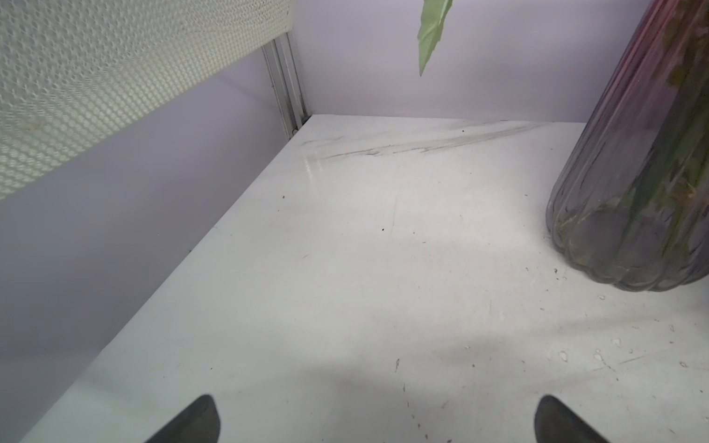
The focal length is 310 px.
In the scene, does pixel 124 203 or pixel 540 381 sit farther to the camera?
pixel 124 203

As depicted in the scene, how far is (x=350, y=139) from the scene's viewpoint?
0.415m

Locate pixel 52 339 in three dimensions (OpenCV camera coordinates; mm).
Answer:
(-213, 79, 239)

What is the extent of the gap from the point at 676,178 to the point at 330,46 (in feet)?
1.288

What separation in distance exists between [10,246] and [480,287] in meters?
0.308

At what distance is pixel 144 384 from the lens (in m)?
0.212

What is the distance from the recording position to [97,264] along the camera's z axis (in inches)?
10.35

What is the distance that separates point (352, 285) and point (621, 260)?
184 mm

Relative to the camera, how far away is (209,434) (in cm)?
9.1

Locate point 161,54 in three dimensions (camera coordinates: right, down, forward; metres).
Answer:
(-0.090, -0.074, 0.161)

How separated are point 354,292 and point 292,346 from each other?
0.056 m

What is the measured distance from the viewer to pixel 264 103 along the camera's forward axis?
0.434 m

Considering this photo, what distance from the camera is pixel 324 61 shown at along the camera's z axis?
0.444 meters

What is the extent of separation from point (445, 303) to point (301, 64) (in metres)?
0.380

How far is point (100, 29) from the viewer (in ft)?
0.430

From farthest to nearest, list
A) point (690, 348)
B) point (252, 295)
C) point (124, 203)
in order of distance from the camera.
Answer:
1. point (124, 203)
2. point (252, 295)
3. point (690, 348)

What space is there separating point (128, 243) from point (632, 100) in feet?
1.210

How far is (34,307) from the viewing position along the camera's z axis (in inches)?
9.00

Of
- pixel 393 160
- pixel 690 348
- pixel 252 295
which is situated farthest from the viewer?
pixel 393 160

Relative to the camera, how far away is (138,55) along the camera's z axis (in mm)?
150

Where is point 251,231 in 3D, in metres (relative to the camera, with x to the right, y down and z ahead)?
(-0.097, 0.009, 0.310)

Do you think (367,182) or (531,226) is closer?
(531,226)

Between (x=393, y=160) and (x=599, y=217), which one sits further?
(x=393, y=160)
